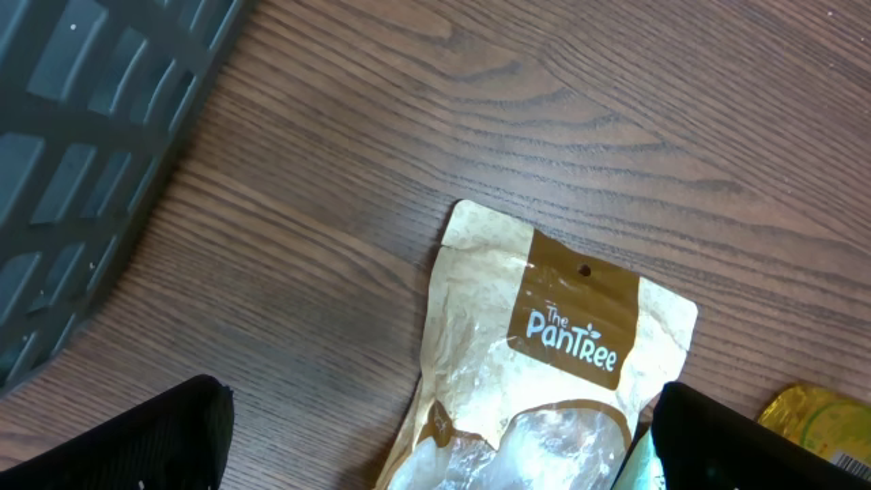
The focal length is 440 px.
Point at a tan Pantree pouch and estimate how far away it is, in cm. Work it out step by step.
Pixel: (558, 334)
Edges: (423, 344), (645, 403)
Apparent size = √((645 − 423)² + (403 − 344)²) = 230 px
Actual size ≈ 12.3 cm
Distance from the camera = focal length × actual size ÷ apparent size = 440 × 12.3 ÷ 230 = 23.5 cm
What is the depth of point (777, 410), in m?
0.26
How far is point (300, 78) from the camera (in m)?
0.22
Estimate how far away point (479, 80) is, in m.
0.23
